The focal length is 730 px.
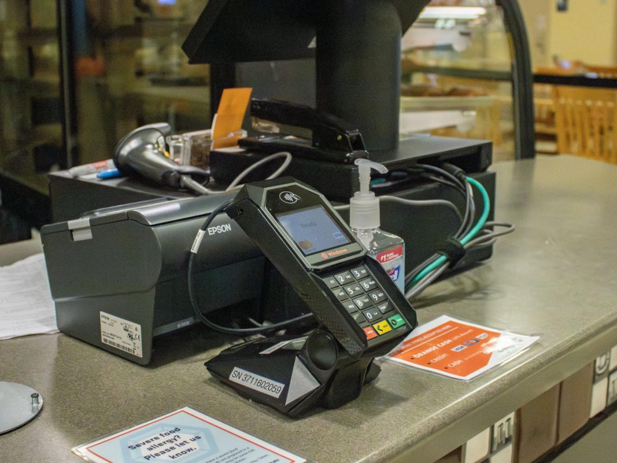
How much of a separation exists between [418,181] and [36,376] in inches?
22.1

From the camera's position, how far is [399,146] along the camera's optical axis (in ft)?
3.46

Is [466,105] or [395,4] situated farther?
[466,105]

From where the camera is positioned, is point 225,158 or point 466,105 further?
point 466,105

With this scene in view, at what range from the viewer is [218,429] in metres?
0.62

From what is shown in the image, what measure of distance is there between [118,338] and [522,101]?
1.75 m

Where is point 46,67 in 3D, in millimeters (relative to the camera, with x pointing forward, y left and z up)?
(2311, 837, 524)

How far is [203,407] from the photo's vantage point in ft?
2.18

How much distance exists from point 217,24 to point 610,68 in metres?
5.80

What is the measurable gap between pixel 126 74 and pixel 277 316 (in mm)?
1494

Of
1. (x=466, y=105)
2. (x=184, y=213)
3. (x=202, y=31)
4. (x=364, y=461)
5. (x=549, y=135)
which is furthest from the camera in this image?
(x=549, y=135)

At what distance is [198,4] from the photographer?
6.60 feet

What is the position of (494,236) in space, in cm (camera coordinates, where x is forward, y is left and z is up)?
(103, -26, -1)

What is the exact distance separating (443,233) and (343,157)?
211 millimetres

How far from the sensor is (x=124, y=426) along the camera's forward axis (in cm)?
63

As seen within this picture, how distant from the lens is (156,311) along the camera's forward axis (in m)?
0.72

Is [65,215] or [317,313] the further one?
[65,215]

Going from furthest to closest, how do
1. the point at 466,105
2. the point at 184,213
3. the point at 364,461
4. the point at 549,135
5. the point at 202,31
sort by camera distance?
1. the point at 549,135
2. the point at 466,105
3. the point at 202,31
4. the point at 184,213
5. the point at 364,461

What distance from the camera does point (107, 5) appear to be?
201cm

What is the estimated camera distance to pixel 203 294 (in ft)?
2.49

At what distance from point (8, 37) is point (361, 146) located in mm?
1918

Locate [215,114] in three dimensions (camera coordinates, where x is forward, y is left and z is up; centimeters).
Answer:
(107, 14, 17)

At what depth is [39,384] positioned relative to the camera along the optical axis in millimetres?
712
